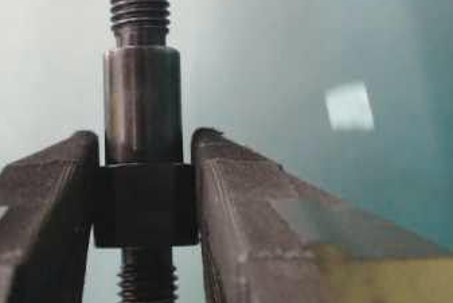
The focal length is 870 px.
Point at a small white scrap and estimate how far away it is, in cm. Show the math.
Position in the image: (350, 113)
Edges: (329, 112), (369, 104)
Apparent size = √((369 − 329)² + (112 − 104)²) = 41 px
Actual size ≈ 1.1 cm
Distance from the camera = focal length × actual size ÷ apparent size = 870 × 1.1 ÷ 41 = 23.3 cm
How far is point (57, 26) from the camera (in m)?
0.270
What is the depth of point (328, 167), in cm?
22.9
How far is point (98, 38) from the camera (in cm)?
26.5
